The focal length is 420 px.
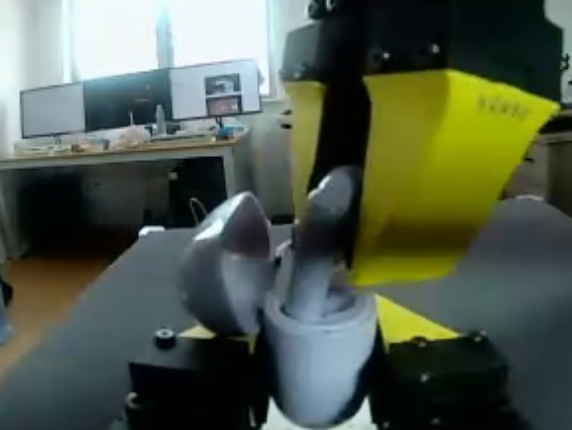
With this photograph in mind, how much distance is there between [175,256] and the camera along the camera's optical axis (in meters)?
0.583

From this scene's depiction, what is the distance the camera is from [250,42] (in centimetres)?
273.1

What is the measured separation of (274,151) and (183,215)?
75.5 centimetres

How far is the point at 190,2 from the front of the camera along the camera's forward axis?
2.671 metres

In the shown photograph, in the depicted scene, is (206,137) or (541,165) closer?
(541,165)

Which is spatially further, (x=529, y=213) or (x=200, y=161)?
(x=200, y=161)

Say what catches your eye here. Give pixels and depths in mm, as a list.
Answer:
- earbud (329, 220): 74 mm

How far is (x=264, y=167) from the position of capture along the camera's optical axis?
2.749 meters

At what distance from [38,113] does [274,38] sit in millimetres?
1766

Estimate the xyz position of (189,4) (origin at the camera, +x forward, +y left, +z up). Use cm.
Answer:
(267.8, 73.0, 148.3)

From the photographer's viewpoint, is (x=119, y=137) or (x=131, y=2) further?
(x=131, y=2)

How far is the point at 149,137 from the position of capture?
2260mm

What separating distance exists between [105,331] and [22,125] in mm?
2828

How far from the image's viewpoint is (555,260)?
418mm

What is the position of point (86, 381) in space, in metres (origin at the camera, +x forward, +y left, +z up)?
(0.310, 0.171, -0.149)

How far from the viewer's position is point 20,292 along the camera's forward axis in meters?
2.068

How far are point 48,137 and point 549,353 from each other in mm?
2992

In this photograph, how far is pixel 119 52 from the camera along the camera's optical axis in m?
2.808
